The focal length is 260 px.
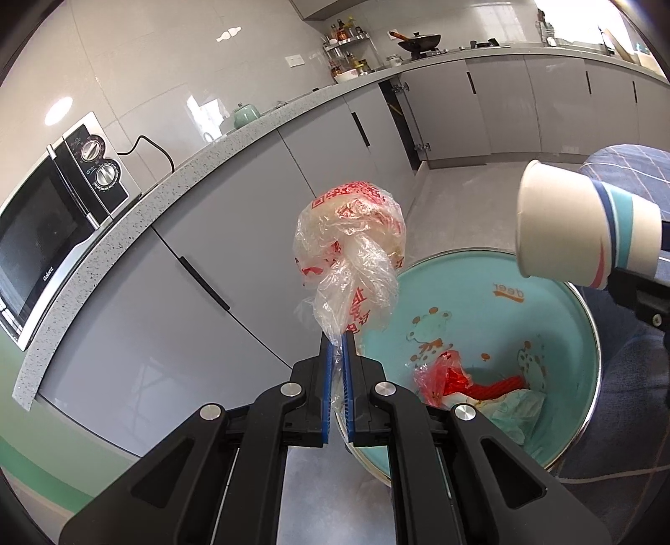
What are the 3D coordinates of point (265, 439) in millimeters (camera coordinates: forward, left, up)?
(54, 18, -41)

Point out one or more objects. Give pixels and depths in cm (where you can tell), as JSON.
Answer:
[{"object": "round teal basin", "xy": [557, 289], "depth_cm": 15.7}, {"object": "clear plastic bag", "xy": [352, 247]}, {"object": "paper cup", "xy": [586, 235]}]

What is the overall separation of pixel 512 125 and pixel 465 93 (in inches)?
13.71

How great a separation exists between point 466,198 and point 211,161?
50.35 inches

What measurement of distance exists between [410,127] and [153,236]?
1.651 metres

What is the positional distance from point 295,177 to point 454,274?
506 millimetres

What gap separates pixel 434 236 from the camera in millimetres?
1153

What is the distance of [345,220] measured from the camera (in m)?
0.122

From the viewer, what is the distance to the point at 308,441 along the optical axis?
63 mm

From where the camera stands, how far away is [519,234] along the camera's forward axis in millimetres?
106

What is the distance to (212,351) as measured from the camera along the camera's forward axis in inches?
18.32

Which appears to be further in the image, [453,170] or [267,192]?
[453,170]

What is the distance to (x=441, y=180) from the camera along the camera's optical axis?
4.853ft

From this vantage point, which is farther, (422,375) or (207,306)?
(207,306)

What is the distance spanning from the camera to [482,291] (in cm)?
24.4

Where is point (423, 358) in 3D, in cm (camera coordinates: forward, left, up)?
(31.9, -11.7, -10.9)

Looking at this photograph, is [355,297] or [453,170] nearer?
[355,297]

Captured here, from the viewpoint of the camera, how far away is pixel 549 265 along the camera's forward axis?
0.099m
